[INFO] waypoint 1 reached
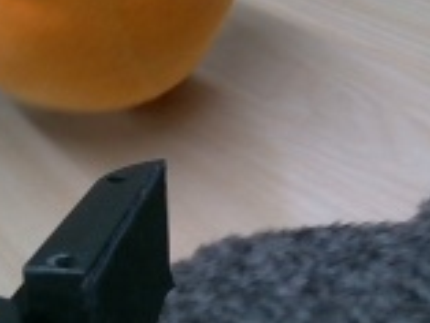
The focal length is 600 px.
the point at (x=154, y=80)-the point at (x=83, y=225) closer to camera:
point at (x=83, y=225)
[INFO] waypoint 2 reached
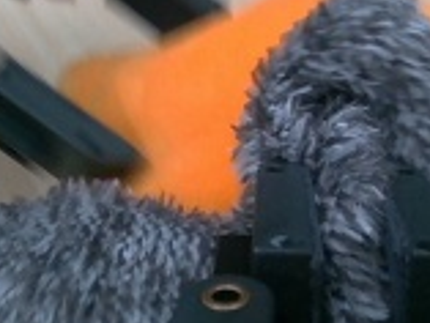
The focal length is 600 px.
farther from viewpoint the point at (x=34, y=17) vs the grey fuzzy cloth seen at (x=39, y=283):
point at (x=34, y=17)
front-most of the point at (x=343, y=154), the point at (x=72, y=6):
point at (x=343, y=154)
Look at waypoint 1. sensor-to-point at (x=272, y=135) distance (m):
0.255
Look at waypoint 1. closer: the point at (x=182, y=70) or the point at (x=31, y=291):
point at (x=31, y=291)
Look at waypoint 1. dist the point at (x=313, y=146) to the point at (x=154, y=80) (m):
0.070
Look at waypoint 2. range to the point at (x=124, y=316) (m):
0.089
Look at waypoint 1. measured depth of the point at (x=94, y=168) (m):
0.267
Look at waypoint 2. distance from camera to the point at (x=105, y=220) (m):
0.104
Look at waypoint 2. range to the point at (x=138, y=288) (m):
0.092
